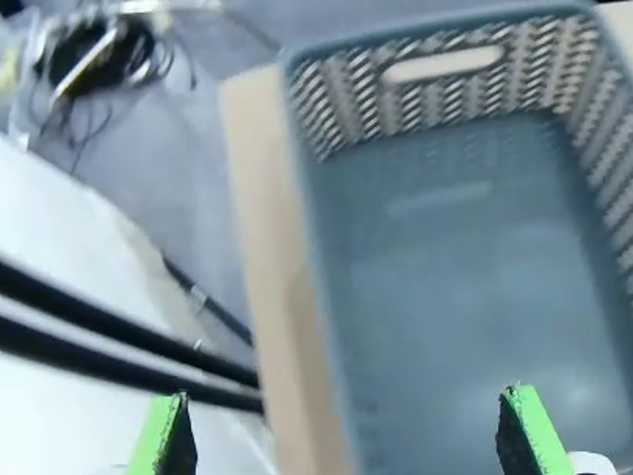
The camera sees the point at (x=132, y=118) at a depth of 165 centimetres.
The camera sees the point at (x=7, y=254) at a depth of 90 centimetres.
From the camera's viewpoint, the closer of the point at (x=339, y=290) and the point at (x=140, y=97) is the point at (x=339, y=290).
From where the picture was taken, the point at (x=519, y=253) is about 41 centimetres away.
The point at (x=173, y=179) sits 154 centimetres from the camera.
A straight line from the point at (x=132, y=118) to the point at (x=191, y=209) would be 40 centimetres long.
